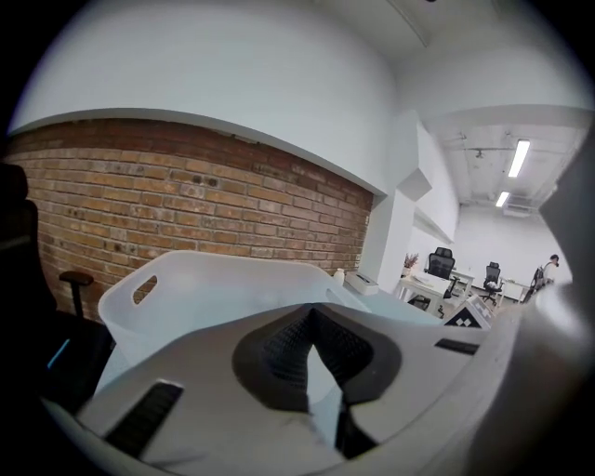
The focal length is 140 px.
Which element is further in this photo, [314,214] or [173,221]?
[314,214]

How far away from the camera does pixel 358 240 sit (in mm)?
1010

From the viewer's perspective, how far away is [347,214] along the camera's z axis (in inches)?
35.96

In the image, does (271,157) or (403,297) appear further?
(403,297)

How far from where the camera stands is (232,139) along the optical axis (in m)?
0.52

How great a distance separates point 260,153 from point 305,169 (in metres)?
0.25

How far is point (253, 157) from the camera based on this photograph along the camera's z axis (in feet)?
1.92

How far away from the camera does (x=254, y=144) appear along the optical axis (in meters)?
0.57

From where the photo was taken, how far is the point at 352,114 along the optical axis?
2.110ft

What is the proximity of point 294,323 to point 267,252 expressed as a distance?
0.65 meters

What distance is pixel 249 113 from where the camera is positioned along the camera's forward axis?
16.58 inches

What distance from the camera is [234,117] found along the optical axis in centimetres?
40.1

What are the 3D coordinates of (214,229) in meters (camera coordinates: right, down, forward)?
(-0.400, -0.024, 0.562)

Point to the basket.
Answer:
(205, 288)

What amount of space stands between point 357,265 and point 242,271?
0.94 m

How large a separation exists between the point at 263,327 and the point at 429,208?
6.898 ft

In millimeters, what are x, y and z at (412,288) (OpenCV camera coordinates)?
(952, 476, 1002)
